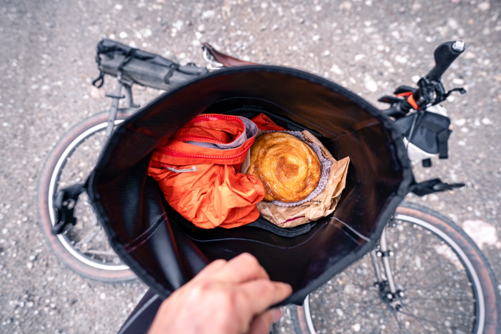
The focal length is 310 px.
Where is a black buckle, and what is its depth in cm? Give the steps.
Location: (433, 186)
Opposite edges: (410, 189), (463, 184)
Apparent size = √((463 - 410)² + (189 - 184)²) = 53 px
Actual size ≈ 5.7 cm
Depth = focal length · actual size / apparent size = 310 · 5.7 / 53 = 33.3 cm
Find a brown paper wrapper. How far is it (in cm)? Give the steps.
Location: (315, 203)
Opposite edges: (274, 223), (349, 161)
Apparent size = √((349 - 274)² + (223 - 161)²) = 97 px
Actual size ≈ 12.7 cm
Depth = focal length · actual size / apparent size = 310 · 12.7 / 97 = 40.6 cm
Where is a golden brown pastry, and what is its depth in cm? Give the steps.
Location: (284, 167)
Opposite edges: (256, 139), (311, 192)
Apparent size = √((311 - 256)² + (192 - 139)²) = 76 px
Actual size ≈ 10.3 cm
Depth = focal length · actual size / apparent size = 310 · 10.3 / 76 = 42.0 cm
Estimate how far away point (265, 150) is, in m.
0.428
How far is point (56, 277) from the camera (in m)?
0.591
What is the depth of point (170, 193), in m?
0.366
